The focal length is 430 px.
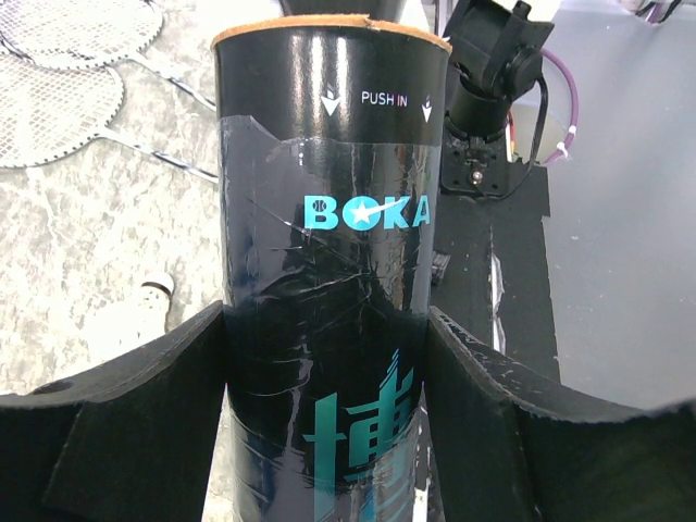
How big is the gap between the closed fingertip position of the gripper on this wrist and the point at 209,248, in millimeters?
299

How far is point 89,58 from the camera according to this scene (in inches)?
21.77

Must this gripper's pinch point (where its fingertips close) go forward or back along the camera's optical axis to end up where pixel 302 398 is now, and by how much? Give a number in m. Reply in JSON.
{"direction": "back", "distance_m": 0.039}

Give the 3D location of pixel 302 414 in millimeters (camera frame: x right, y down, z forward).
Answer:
(-11, 39, 111)

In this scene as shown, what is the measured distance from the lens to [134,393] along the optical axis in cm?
7.6

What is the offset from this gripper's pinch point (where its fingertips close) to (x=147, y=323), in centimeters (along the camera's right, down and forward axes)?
(-15.8, 3.1, 19.9)

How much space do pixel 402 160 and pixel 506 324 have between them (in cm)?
31.2

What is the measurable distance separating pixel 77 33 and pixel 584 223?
68.8cm

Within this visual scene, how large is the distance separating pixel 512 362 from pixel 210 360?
79mm

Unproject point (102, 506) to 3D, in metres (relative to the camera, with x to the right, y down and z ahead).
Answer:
(-0.041, 0.041, 0.071)

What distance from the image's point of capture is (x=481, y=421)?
8.2 centimetres

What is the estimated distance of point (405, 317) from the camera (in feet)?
0.37

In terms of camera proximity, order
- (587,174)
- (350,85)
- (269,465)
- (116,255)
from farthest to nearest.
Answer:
(587,174) > (116,255) > (269,465) > (350,85)

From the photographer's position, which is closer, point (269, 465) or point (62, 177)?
point (269, 465)

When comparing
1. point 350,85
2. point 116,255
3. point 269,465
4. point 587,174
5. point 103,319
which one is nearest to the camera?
point 350,85

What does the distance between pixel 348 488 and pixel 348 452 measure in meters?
0.01

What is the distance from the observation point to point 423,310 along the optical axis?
12.2 cm

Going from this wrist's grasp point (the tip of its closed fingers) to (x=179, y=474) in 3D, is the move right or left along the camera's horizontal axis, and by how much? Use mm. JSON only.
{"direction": "left", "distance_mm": 33}

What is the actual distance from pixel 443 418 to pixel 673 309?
15.05 inches

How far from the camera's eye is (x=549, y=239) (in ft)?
1.37

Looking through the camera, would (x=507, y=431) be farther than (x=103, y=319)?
No

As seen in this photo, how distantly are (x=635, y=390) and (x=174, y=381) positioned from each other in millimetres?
383

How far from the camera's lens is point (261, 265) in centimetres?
10.5

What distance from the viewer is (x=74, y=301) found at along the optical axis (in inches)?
15.37

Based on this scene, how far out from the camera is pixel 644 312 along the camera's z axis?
1.247ft

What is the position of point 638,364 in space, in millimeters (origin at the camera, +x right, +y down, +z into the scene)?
(248, 86, 357)

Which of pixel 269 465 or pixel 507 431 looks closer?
pixel 507 431
